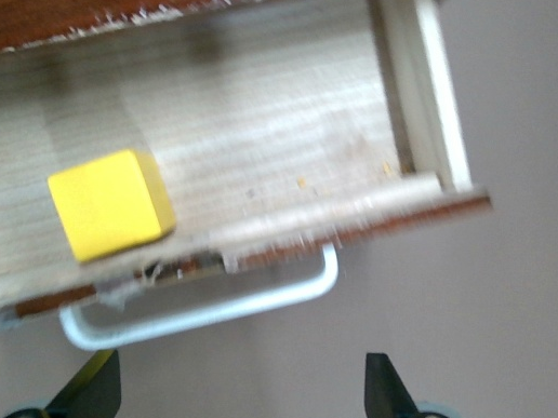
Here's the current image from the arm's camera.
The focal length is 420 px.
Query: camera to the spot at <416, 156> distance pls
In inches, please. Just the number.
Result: 10.9
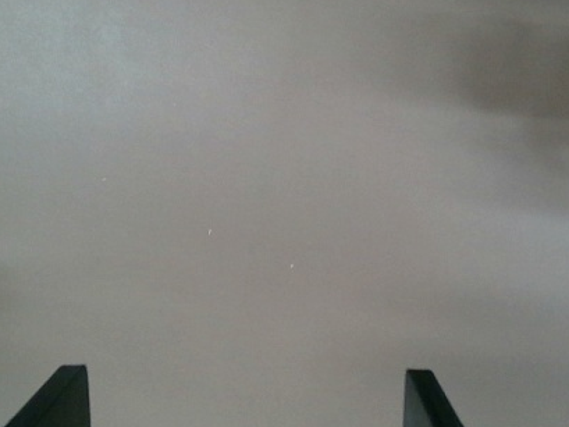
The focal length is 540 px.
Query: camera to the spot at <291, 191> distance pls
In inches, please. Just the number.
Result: 23.4
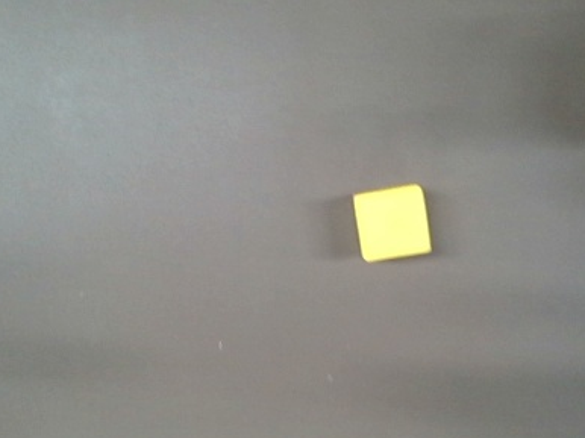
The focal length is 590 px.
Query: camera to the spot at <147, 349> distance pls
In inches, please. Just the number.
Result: 20.0
